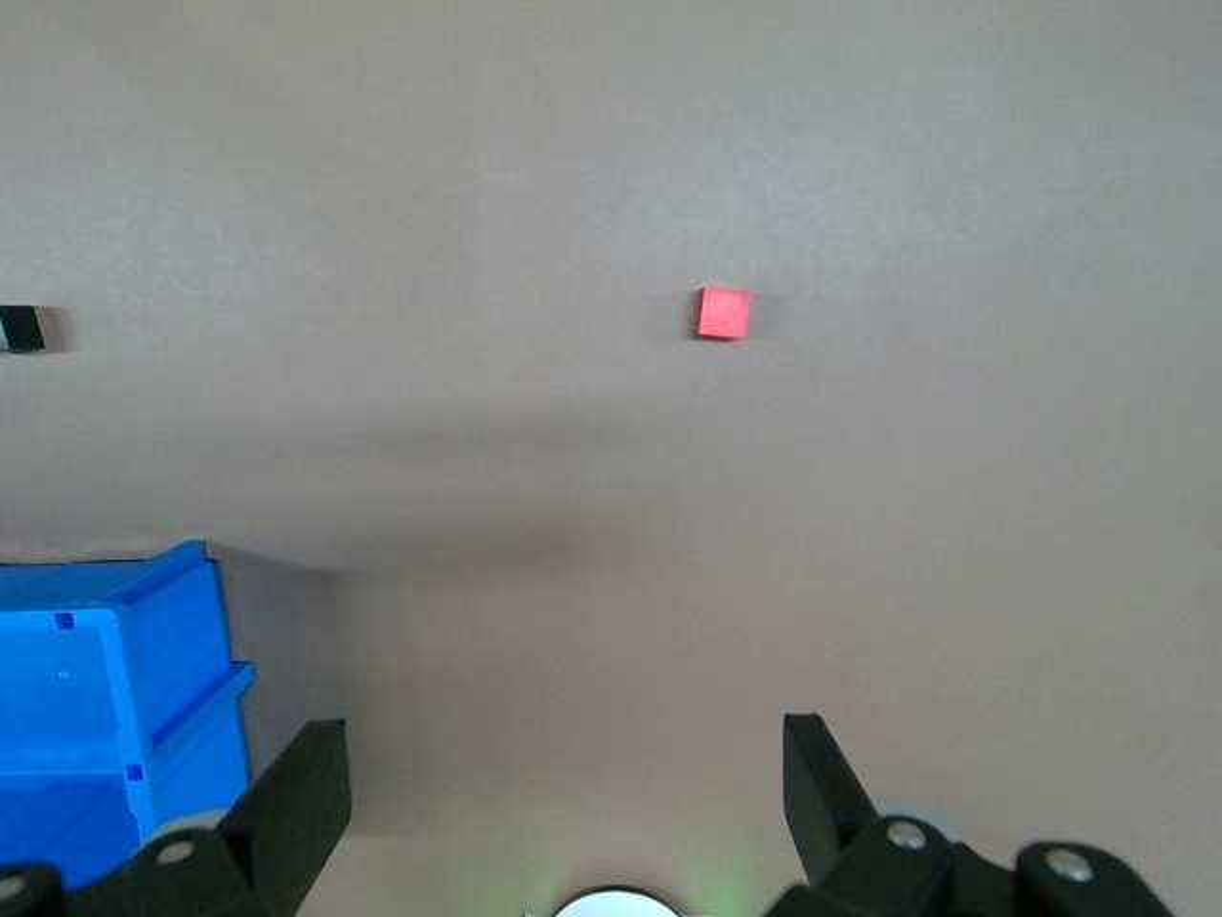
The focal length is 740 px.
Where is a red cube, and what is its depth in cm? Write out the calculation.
Position in the image: (724, 310)
Edges: (693, 311), (749, 316)
Apparent span = √((749 − 693)² + (316 − 311)²) = 56 px
Actual span ≈ 4.2 cm
Distance from the camera = focal length × actual span / apparent span = 740 × 4.2 / 56 = 55.5 cm
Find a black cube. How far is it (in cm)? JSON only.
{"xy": [18, 331], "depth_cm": 59.0}
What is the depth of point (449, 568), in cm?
63.1
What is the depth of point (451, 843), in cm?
69.0
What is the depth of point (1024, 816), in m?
0.649
